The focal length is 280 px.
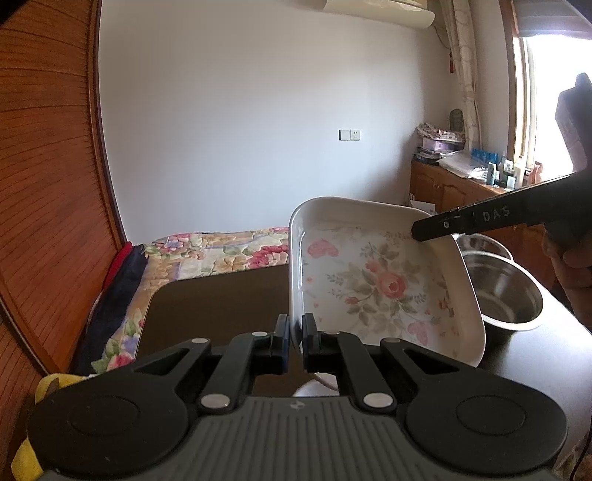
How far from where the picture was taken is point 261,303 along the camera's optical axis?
14.46 inches

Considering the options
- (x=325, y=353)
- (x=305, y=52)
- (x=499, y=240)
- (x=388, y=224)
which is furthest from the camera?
(x=305, y=52)

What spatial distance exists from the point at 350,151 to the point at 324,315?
1.944 meters

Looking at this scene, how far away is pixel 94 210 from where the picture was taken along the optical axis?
2.632 feet

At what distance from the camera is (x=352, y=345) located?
90mm

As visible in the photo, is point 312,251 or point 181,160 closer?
point 312,251

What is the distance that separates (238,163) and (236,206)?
0.321m

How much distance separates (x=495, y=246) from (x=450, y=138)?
1687mm

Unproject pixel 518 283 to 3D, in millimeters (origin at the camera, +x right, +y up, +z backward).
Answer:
(317, -40, -301)

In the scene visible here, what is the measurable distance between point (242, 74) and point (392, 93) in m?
1.089

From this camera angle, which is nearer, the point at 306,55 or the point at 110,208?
the point at 110,208

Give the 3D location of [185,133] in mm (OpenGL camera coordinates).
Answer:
(-770, 840, -1635)

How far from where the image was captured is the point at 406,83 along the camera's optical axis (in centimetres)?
167.7

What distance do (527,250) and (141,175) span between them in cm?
246.7

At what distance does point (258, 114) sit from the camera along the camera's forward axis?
1.673 m

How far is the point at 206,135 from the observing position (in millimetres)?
1677

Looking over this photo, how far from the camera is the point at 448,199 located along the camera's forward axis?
5.461 ft

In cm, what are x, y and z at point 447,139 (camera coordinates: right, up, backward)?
(108.4, 84.7, -166.6)

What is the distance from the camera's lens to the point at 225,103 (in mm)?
1592

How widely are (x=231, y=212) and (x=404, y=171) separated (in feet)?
4.597

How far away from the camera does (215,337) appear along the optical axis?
316mm

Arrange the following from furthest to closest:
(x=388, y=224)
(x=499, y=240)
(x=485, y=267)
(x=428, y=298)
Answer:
(x=499, y=240) > (x=485, y=267) > (x=388, y=224) > (x=428, y=298)
